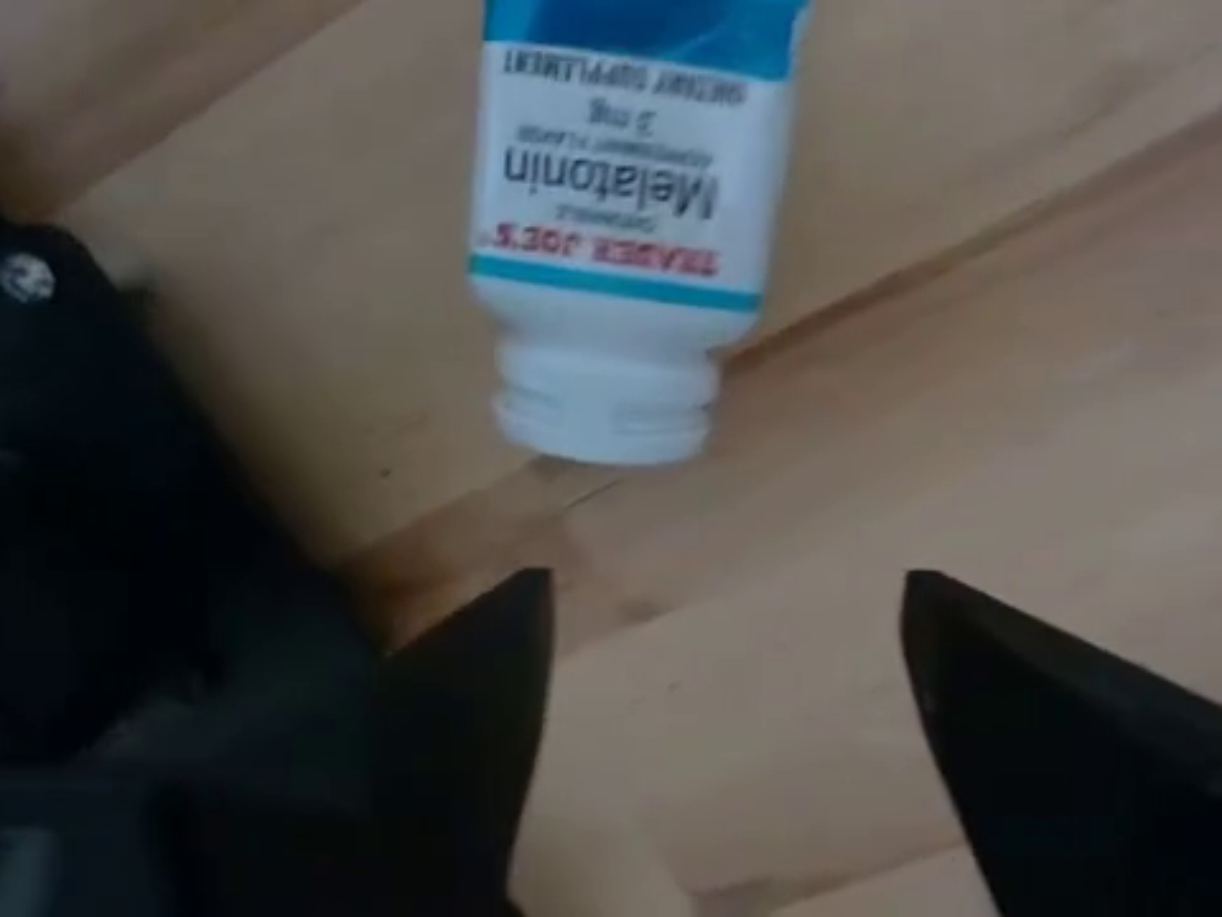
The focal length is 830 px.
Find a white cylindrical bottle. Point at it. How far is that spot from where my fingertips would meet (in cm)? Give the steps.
Where the fingertips would meet: at (738, 610), depth ≈ 11.0 cm
White cylindrical bottle: at (632, 156), depth ≈ 12.2 cm
Ahead = object depth − fingertip depth = 12.2 − 11.0 = 1.2 cm
Right of the fingertips ≈ -1.4 cm
Down from the fingertips ≈ -6.5 cm
Distance = √(ahead² + right² + down²) = √(1.2² + (-1.4)² + (-6.5)²) = 6.8 cm
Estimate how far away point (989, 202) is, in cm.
15.9
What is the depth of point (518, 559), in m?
0.189
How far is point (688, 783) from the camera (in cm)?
20.7
